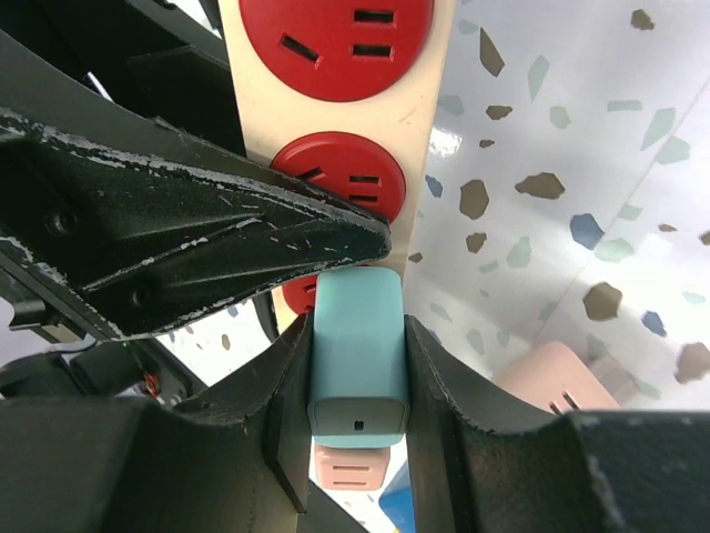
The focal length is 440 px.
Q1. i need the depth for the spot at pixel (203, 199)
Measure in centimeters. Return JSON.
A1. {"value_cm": 10.0}

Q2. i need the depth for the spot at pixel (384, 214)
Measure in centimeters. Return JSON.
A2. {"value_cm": 11.6}

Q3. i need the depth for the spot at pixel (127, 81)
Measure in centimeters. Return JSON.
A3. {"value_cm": 12.3}

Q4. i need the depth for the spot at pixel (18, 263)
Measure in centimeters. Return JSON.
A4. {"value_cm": 9.7}

